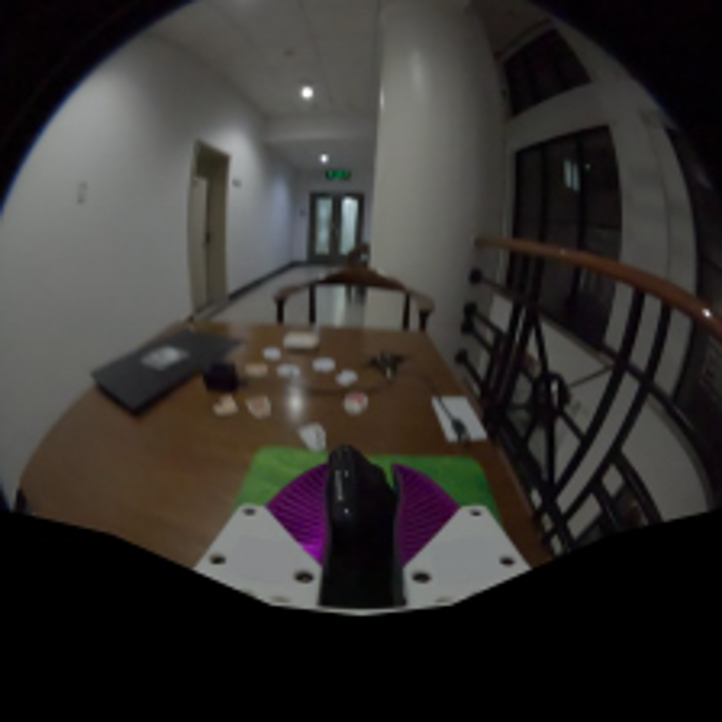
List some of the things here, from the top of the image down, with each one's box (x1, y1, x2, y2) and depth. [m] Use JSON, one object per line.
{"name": "wooden chair", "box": [274, 268, 435, 332], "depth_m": 1.305}
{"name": "black laptop", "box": [93, 329, 239, 413], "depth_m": 0.380}
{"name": "small white object", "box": [284, 332, 319, 351], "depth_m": 0.567}
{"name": "small white object", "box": [142, 345, 187, 371], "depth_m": 0.467}
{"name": "small white object", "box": [313, 358, 335, 374], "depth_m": 0.514}
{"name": "small black box", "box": [203, 361, 242, 393], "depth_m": 0.403}
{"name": "small white object", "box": [335, 371, 358, 387], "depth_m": 0.476}
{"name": "small white object", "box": [345, 393, 367, 416], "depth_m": 0.408}
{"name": "small white object", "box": [432, 396, 487, 442], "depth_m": 0.413}
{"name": "small white object", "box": [213, 396, 239, 416], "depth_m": 0.370}
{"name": "small white object", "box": [245, 396, 271, 419], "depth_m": 0.381}
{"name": "small white object", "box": [300, 422, 326, 451], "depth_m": 0.336}
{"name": "green cloth", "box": [235, 445, 500, 522], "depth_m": 0.279}
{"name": "small white object", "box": [193, 506, 322, 609], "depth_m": 0.068}

